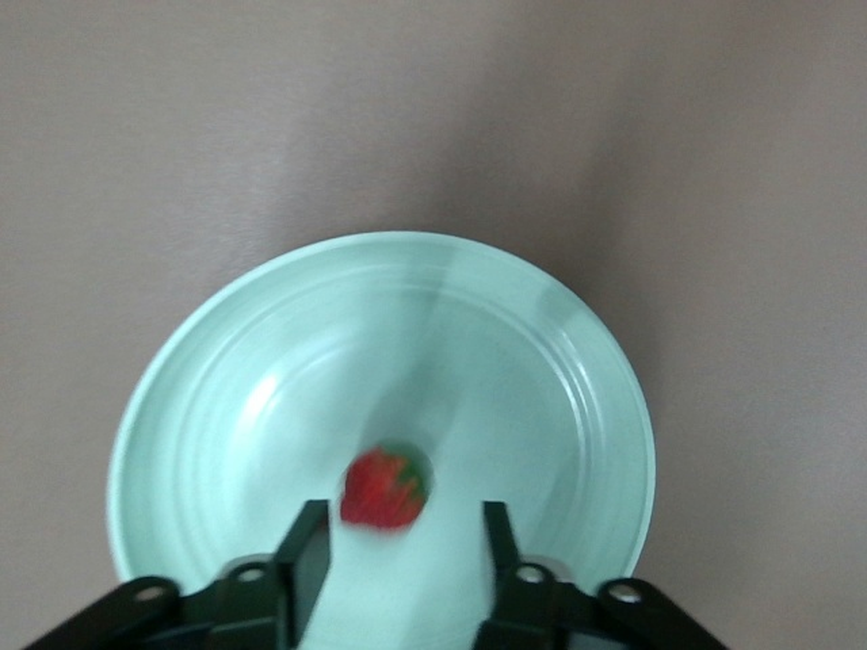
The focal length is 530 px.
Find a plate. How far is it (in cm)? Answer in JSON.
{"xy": [488, 393], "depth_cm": 20.8}
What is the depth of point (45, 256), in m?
0.183
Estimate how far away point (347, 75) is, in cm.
18.8
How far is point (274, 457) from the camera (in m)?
0.201
